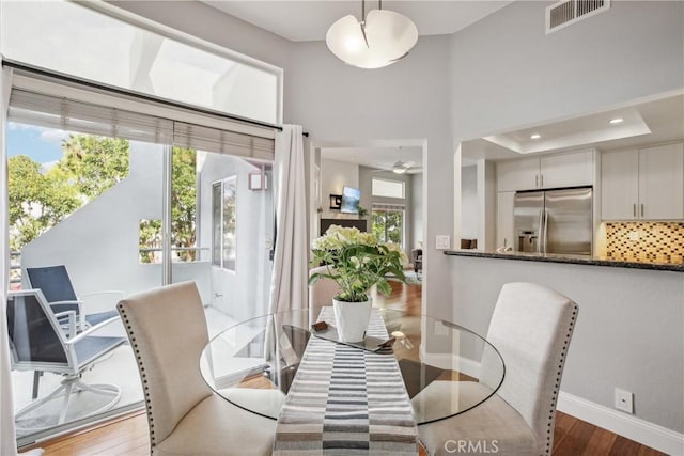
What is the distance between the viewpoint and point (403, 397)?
3.47ft

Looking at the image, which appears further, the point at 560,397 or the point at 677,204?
the point at 677,204

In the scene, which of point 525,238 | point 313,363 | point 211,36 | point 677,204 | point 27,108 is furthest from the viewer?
point 525,238

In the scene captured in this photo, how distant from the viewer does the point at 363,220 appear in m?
7.15

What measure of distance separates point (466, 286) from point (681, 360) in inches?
52.5

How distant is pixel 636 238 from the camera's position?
4.60 m

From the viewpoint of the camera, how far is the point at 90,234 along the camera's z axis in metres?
2.24

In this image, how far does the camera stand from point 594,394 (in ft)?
7.02

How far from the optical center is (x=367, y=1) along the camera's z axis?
256 cm

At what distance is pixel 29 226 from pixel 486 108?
3.29m

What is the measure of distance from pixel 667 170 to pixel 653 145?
0.36 meters

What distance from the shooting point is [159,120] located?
231 centimetres

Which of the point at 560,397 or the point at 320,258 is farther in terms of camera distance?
the point at 560,397

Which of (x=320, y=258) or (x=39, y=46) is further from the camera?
(x=39, y=46)

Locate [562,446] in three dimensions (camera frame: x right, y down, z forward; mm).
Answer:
(1256, 1247, 1896)

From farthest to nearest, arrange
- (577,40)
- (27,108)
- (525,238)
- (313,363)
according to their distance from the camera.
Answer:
(525,238), (577,40), (27,108), (313,363)

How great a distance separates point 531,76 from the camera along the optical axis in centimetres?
245

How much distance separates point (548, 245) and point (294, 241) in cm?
418

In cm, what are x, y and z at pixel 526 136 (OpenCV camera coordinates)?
(253, -126, 458)

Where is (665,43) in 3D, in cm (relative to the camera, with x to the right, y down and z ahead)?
(180, -103, 186)

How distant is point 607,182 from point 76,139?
5.99 m

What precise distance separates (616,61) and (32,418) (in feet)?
13.8

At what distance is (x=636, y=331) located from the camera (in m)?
1.97
